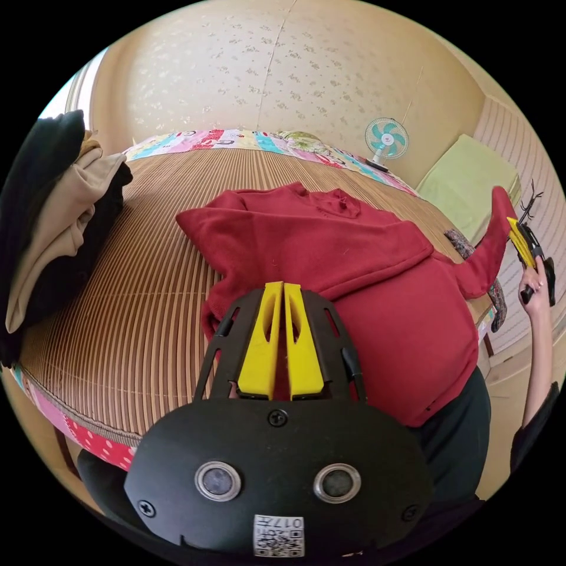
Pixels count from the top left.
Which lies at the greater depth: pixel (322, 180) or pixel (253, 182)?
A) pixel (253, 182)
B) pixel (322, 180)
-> B)
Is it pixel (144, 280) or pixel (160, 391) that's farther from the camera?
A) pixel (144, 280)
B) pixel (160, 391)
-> A)
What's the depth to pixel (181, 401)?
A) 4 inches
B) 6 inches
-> A)
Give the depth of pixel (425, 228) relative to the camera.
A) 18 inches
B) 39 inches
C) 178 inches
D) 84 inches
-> A)
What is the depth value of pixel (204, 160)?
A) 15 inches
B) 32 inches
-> A)
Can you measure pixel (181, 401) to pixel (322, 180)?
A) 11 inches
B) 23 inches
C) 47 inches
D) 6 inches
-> B)
